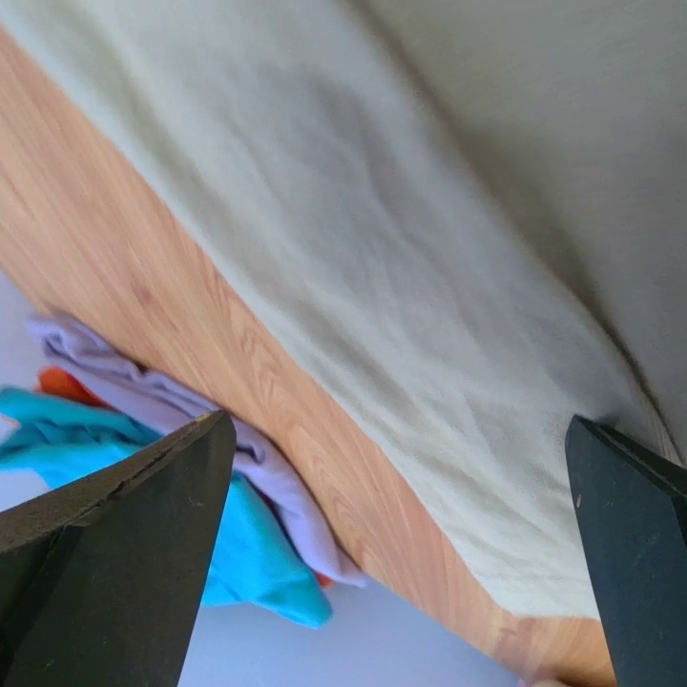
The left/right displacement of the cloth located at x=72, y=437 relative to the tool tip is 21.8 centimeters to the left.
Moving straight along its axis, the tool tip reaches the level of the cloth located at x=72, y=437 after 13.1 centimeters.
